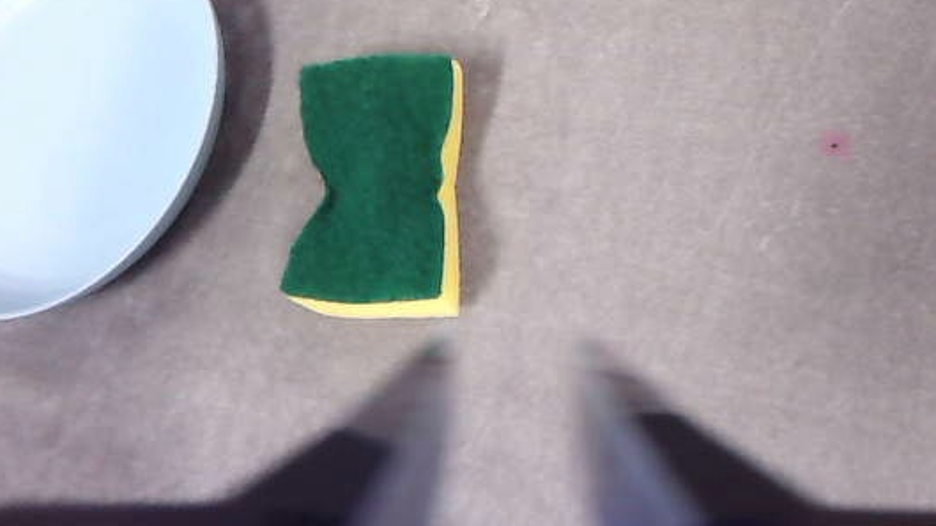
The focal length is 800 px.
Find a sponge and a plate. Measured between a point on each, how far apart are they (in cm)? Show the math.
Sponge: pixel (372, 254), depth: about 29.5 cm
Plate: pixel (82, 84), depth: about 39.3 cm
Difference in the image plane: about 17.6 cm
Depth difference = 39.3 - 29.5 = 9.8 cm
Distance = sqrt(difference in the image plane^2 + depth difference^2) = sqrt(17.6^2 + 9.8^2) = 20.1 cm
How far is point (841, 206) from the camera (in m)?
0.29
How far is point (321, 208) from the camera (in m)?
0.32
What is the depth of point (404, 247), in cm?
29.5
